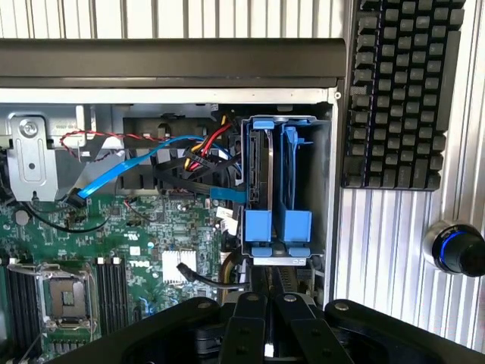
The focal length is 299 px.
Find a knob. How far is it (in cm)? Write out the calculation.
Location: (455, 248)
Edge pixels: (454, 224), (454, 274)
Apparent span = 274 - 224 = 50 px
Physical span ≈ 6.3 cm
Depth = focal length × physical span / apparent span = 299 × 6.3 / 50 = 37.7 cm
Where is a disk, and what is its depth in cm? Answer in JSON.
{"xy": [266, 175], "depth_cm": 24.3}
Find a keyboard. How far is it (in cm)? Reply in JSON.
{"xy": [397, 91], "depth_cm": 34.1}
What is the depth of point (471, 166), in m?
0.39
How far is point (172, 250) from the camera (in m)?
0.39
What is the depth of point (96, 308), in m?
0.40
